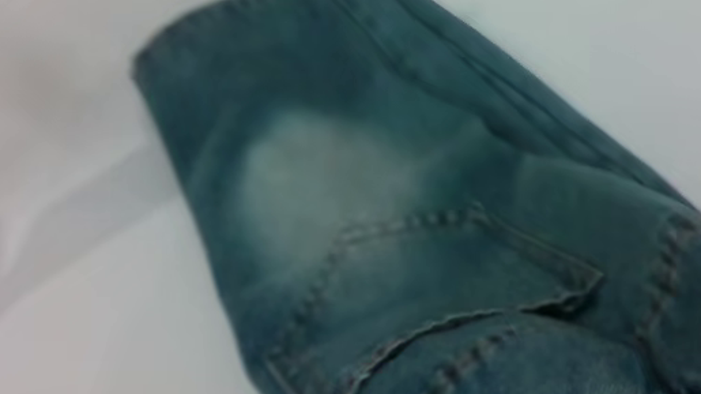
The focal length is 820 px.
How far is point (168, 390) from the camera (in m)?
0.439
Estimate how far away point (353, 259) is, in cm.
43.4
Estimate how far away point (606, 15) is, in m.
0.470
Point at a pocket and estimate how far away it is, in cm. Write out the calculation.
Position in the image: (410, 277)
Edge pixels: (269, 369), (529, 233)
Apparent span = sqrt((529 - 269)^2 + (369 - 233)^2) = 293 px
Physical span ≈ 14.5 cm
Depth = focal length * physical span / apparent span = 820 * 14.5 / 293 = 40.6 cm
